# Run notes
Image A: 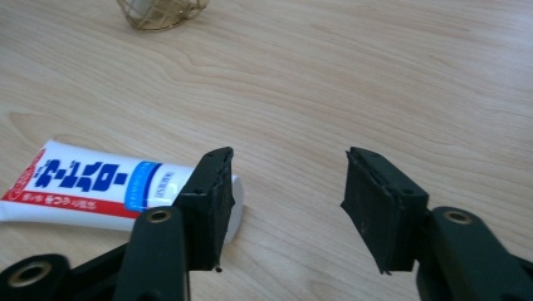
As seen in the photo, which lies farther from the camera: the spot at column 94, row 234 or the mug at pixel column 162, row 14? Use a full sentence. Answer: In this photo, of the spot at column 94, row 234 and the mug at pixel column 162, row 14, the more distant one is the mug at pixel column 162, row 14.
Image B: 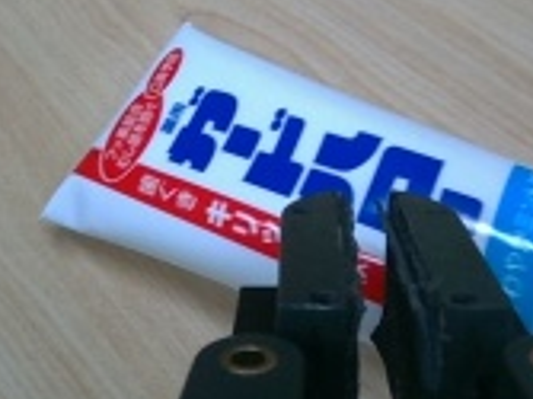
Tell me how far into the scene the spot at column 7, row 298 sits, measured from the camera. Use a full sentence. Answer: Seen from the camera, the spot at column 7, row 298 lies at a depth of 6.5 in.
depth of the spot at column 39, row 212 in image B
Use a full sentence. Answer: The depth of the spot at column 39, row 212 in image B is 6.8 in.
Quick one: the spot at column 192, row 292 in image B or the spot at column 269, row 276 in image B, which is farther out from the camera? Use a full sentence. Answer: Between the spot at column 269, row 276 in image B and the spot at column 192, row 292 in image B, the more distant from the lens is the spot at column 192, row 292 in image B.
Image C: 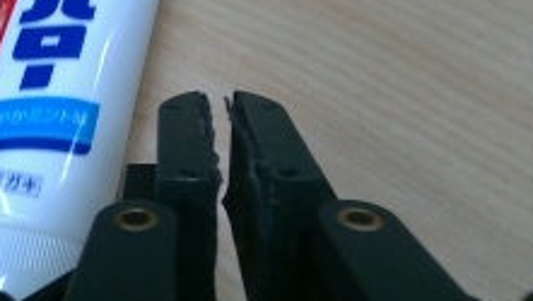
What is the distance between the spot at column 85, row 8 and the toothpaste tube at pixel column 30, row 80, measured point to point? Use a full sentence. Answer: The distance of the spot at column 85, row 8 from the toothpaste tube at pixel column 30, row 80 is about 1.0 in.
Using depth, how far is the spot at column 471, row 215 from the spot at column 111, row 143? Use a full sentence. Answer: The distance of the spot at column 471, row 215 from the spot at column 111, row 143 is about 3.9 in.
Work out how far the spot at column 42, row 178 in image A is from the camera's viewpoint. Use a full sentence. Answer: The image puts the spot at column 42, row 178 in image A at a depth of 6.5 in.
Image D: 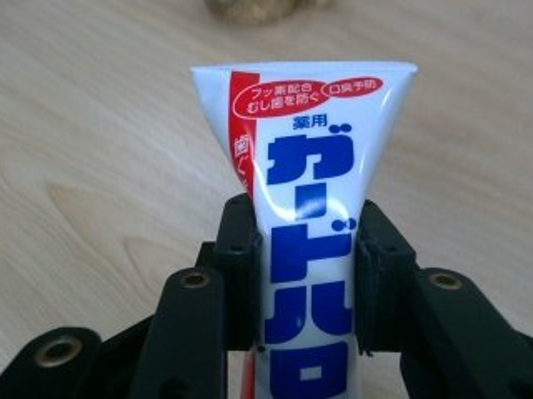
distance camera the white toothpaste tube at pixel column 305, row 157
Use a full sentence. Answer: The white toothpaste tube at pixel column 305, row 157 sits 3.2 in from the camera.
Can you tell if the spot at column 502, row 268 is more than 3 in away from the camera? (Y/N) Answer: Y
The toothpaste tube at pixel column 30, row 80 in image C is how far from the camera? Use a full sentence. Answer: Along the camera's viewing axis, the toothpaste tube at pixel column 30, row 80 in image C is 4.8 in out.
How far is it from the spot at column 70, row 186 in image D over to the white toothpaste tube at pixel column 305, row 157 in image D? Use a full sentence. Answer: The 3D distance between the spot at column 70, row 186 in image D and the white toothpaste tube at pixel column 305, row 157 in image D comes to 6.2 in.
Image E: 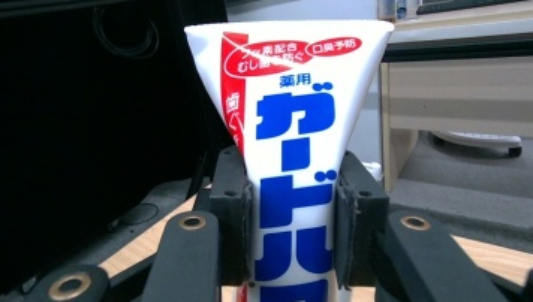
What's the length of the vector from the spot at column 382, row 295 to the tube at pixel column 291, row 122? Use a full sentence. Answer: The estimated distance from the tube at pixel column 291, row 122 to the spot at column 382, row 295 is 1.8 in.
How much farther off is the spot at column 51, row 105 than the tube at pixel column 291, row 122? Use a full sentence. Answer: The difference in camera distance, the spot at column 51, row 105 minus the tube at pixel column 291, row 122, is 43.2 in.
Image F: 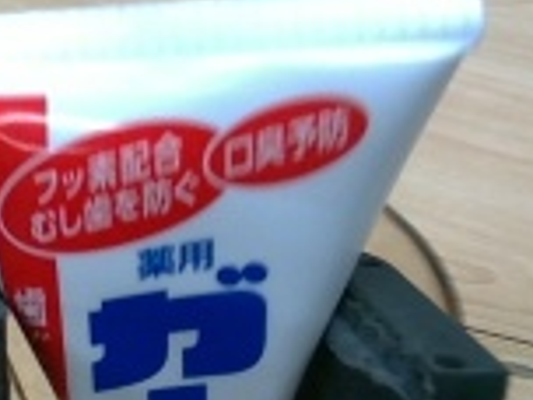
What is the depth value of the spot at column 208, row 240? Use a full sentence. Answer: The camera sees the spot at column 208, row 240 at a depth of 2.9 in.
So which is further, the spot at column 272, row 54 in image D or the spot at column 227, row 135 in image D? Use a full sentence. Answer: Between the spot at column 227, row 135 in image D and the spot at column 272, row 54 in image D, the one that lies farther from the camera is the spot at column 272, row 54 in image D.
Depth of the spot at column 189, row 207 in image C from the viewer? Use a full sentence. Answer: The distance from the camera to the spot at column 189, row 207 in image C is 3.0 in.
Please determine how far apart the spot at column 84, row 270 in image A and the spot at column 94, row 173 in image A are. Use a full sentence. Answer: The spot at column 84, row 270 in image A and the spot at column 94, row 173 in image A sit about 4.4 in from each other.
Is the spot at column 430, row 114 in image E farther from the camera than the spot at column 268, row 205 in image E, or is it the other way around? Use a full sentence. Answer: Of the spot at column 430, row 114 in image E and the spot at column 268, row 205 in image E, the one farther from the camera is the spot at column 430, row 114 in image E.
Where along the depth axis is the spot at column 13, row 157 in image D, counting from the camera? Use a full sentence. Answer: Judging by eye, the spot at column 13, row 157 in image D is 7.9 in from the camera.
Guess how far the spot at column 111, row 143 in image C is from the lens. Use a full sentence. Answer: The camera depth at the spot at column 111, row 143 in image C is 5.0 in.
